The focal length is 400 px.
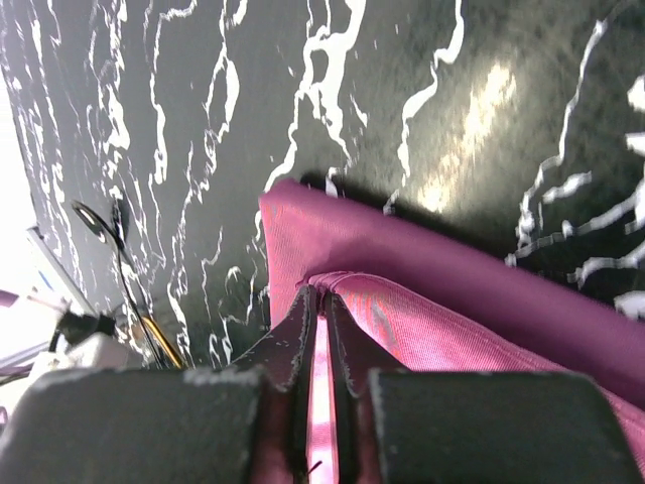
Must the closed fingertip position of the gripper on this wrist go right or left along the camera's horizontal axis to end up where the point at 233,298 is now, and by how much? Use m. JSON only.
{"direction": "left", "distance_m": 0.056}

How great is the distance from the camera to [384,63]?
12.6 cm

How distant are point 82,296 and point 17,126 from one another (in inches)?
8.26

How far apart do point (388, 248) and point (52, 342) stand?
0.154m

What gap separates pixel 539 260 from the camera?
0.115 m

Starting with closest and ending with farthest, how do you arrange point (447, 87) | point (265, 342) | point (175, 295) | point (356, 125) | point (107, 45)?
point (265, 342) → point (447, 87) → point (356, 125) → point (107, 45) → point (175, 295)

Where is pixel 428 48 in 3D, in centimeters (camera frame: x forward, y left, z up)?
(11.6, -3.0, 5.8)

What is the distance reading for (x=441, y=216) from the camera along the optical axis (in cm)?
13.1

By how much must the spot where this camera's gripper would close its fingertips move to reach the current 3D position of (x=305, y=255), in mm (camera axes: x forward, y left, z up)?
(8, 6, 16)

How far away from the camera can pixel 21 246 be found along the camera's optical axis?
0.606 m

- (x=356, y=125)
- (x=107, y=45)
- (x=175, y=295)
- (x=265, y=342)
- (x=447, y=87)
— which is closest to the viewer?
(x=265, y=342)

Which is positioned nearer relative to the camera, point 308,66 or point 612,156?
point 612,156

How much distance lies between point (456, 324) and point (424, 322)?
1.0 cm

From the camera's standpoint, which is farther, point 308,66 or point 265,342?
point 308,66

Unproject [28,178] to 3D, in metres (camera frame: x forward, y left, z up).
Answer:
(0.472, 0.361, 0.082)

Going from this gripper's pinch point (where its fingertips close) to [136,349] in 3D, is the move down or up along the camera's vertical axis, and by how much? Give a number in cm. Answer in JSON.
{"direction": "down", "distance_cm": 9.0}

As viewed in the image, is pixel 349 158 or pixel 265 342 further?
pixel 349 158

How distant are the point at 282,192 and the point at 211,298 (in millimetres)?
132

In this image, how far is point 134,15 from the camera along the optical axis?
209 millimetres

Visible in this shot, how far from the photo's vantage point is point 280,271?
0.169 meters

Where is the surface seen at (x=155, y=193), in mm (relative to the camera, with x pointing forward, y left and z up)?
(263, 114, 36)

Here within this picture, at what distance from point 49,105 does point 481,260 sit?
382 millimetres

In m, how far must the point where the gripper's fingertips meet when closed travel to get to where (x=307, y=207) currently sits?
0.035

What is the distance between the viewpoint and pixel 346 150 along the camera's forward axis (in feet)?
0.485

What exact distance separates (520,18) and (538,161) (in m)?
0.036

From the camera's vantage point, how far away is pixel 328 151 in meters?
0.154

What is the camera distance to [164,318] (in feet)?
1.083
